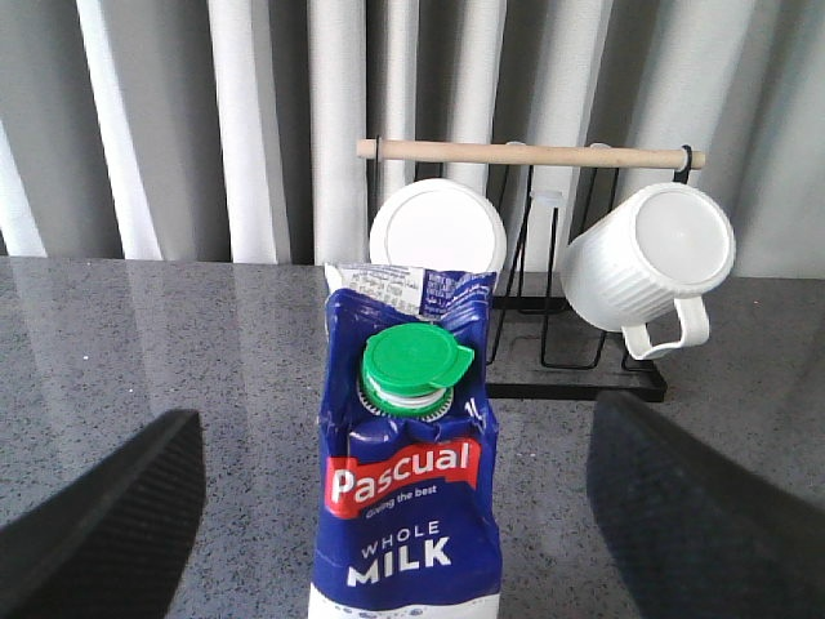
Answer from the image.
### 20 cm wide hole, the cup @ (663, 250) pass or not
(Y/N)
Y

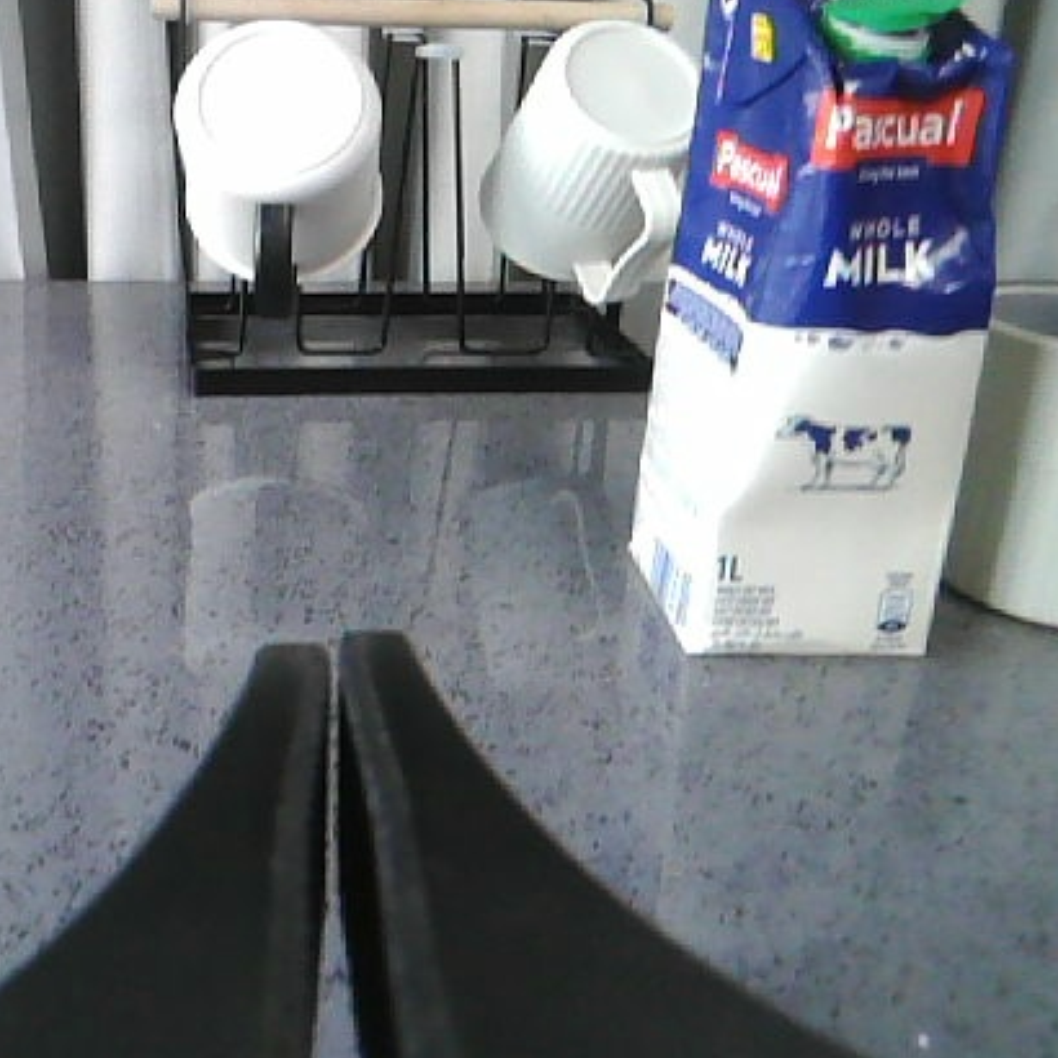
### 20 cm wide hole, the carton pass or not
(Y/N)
Y

